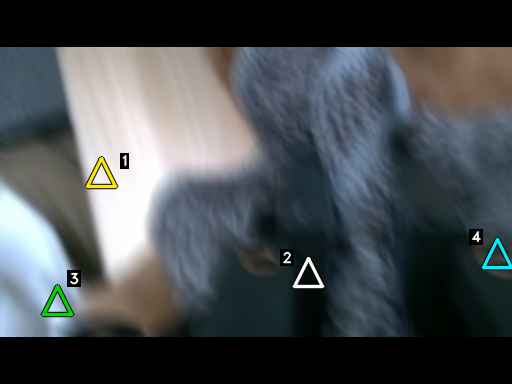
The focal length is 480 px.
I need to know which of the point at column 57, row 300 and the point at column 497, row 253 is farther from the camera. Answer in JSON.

{"value": "point at column 57, row 300"}

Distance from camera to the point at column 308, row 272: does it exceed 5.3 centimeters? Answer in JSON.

{"value": true}

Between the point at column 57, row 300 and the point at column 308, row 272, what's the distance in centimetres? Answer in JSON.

{"value_cm": 23.3}

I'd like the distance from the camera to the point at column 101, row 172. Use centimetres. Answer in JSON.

{"value_cm": 22.6}

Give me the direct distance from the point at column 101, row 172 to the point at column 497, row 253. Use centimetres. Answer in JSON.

{"value_cm": 19.1}

